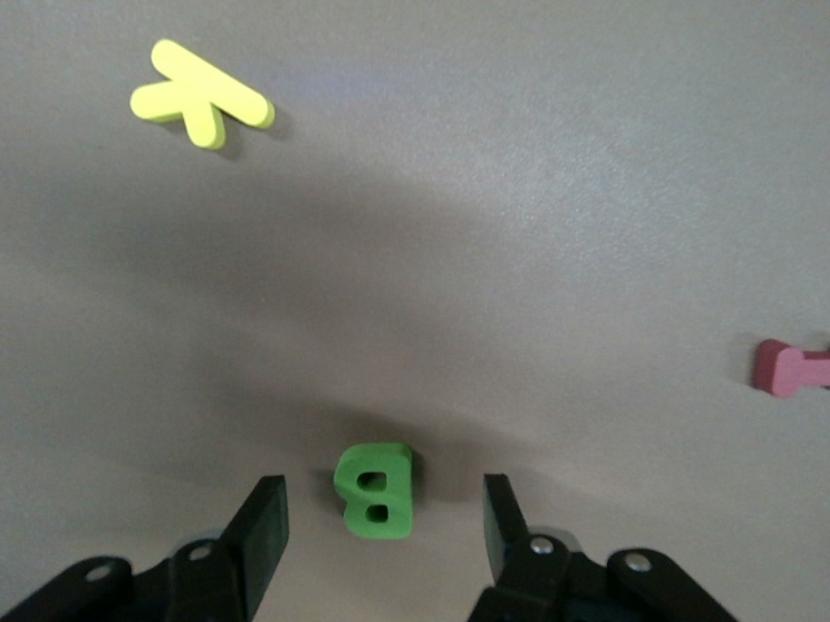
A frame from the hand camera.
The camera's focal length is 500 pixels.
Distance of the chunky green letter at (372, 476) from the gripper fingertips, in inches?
0.3

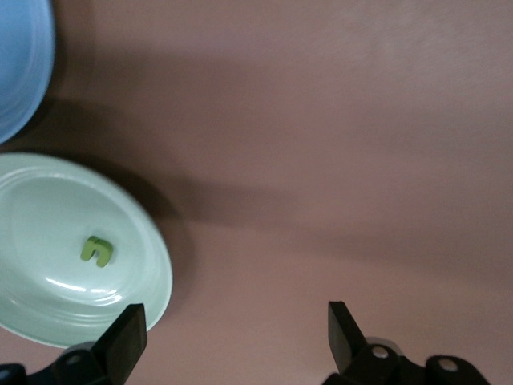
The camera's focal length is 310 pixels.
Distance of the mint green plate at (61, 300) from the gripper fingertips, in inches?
9.0

